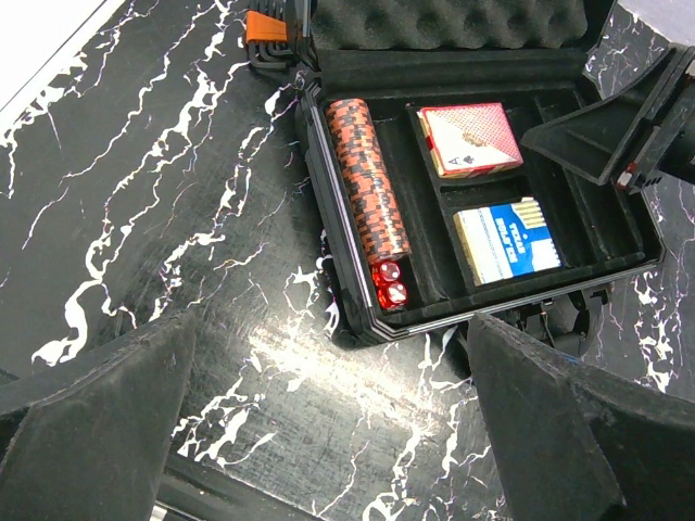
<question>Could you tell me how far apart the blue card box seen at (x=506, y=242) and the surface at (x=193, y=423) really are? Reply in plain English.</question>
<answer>Straight-line distance, the blue card box seen at (x=506, y=242) to the surface at (x=193, y=423): 29 cm.</answer>
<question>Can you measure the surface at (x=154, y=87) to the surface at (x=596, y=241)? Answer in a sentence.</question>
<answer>A straight line from the surface at (x=154, y=87) to the surface at (x=596, y=241) would be 43 cm long.</answer>
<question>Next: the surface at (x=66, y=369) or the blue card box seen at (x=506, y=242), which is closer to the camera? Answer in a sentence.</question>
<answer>Comparing the surface at (x=66, y=369) and the blue card box seen at (x=506, y=242), the smaller distance from the camera belongs to the surface at (x=66, y=369).</answer>
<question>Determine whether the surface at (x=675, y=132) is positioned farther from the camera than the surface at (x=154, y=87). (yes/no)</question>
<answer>No.</answer>
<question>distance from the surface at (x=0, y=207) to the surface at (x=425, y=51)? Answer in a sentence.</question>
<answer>From the surface at (x=0, y=207) to the surface at (x=425, y=51) it is 35 cm.</answer>
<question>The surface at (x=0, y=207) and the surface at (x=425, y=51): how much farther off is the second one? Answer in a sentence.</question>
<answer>The depth gap between the surface at (x=0, y=207) and the farther surface at (x=425, y=51) is 9 cm.</answer>
